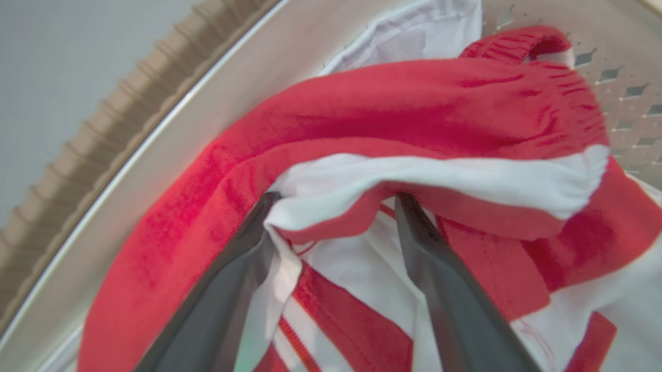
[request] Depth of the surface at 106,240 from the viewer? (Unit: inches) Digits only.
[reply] 4.2
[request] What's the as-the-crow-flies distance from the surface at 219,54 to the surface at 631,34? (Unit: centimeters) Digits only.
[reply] 16.2
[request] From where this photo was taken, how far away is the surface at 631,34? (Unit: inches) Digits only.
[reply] 4.4
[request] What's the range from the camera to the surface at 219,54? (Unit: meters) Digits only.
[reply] 0.108
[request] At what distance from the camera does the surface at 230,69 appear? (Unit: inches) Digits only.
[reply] 4.5
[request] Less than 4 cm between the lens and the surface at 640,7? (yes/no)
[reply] No
